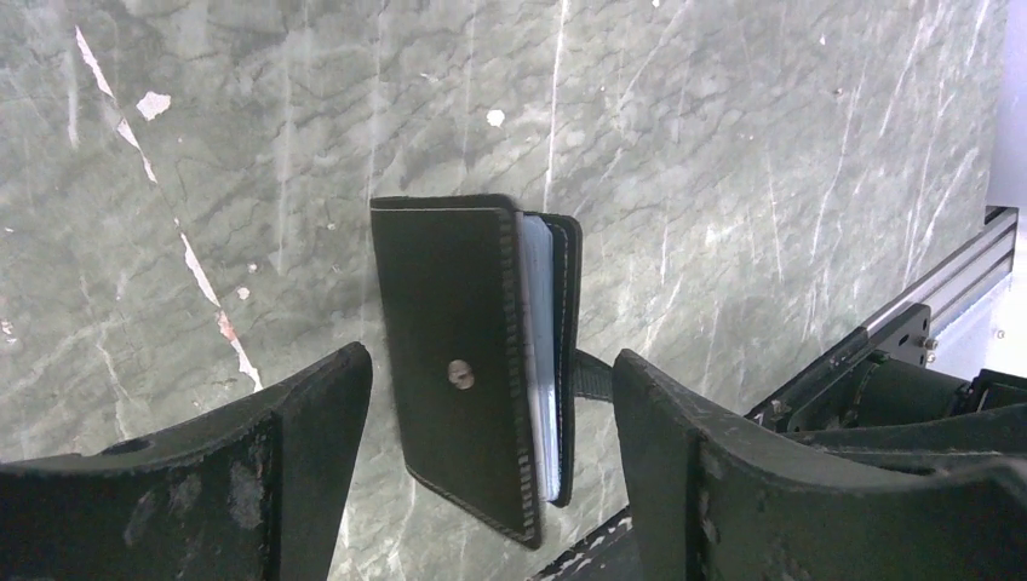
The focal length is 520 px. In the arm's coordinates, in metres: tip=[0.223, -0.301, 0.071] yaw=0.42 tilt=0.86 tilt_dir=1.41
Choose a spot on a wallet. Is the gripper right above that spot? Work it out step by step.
Wallet: at (454, 287)
Going straight down, the gripper lands at: (490, 355)
Offset right in the image: about -0.005 m
Offset up in the image: about 0.018 m
Image right, in the arm's axes = (cos(yaw), sin(yaw)) = (cos(0.42), sin(0.42)) = (0.913, 0.408)
Image up, in the arm's axes = (-sin(yaw), cos(yaw)) = (-0.408, 0.913)
Move = offset right * image right + offset up * image up = -0.005 * (0.913, 0.408) + 0.018 * (-0.408, 0.913) = (-0.012, 0.014) m
Goal = tip + move = (0.223, -0.301) + (-0.012, 0.014) = (0.211, -0.287) m
Distance to move = sqrt((-0.012)^2 + 0.014^2) = 0.018 m
Lined up (within 0.02 m)? 0.018 < 0.02, so yes
